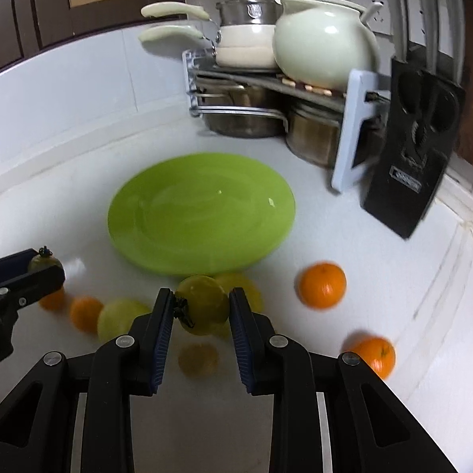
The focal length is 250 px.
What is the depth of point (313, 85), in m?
0.254
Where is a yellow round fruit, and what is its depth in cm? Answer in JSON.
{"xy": [253, 295], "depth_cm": 16.6}
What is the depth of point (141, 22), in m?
0.414
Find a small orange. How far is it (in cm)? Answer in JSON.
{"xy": [322, 282], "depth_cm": 17.4}
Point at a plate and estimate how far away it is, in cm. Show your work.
Position in the image: (196, 214)
Endpoints: (108, 217), (295, 210)
Span in pixels = √((295 − 108)² + (217 − 210)²) = 187 px
True span ≈ 21.4 cm
Distance = focal length × true span ÷ span in pixels = 250 × 21.4 ÷ 187 = 28.6 cm
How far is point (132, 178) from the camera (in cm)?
33.2
